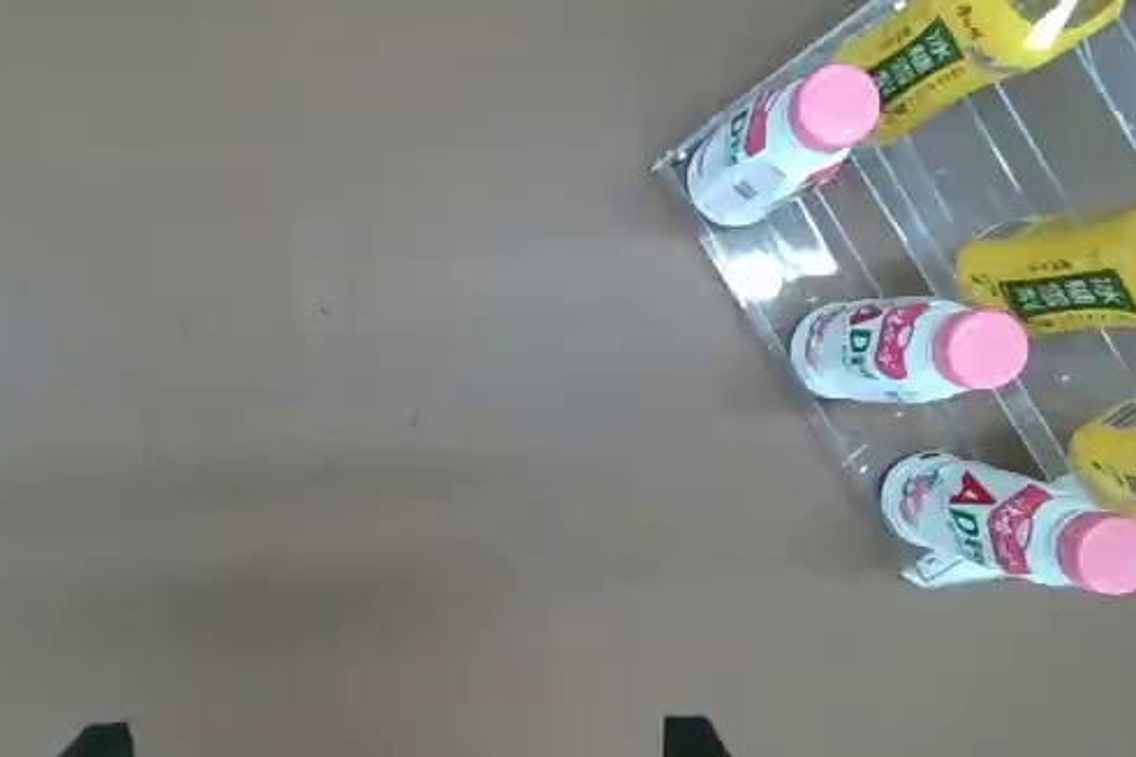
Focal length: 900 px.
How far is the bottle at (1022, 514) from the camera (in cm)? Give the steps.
Actual size: about 5.4 cm
Opposite edges: (1004, 573), (1033, 480)
Size in the image = sqrt((1033 - 1004)^2 + (573 - 480)^2) = 97 px
Distance from the camera = focal length * actual size / size in the image = 900 * 5.4 / 97 = 50.1 cm
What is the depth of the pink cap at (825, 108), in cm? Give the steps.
Actual size: about 3.9 cm
Opposite edges: (792, 108), (878, 108)
Size in the image = 878 - 792 = 86 px
Distance from the camera = focal length * actual size / size in the image = 900 * 3.9 / 86 = 40.8 cm
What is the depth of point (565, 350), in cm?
63.1
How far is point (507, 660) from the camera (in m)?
0.65
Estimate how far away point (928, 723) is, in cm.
64.1
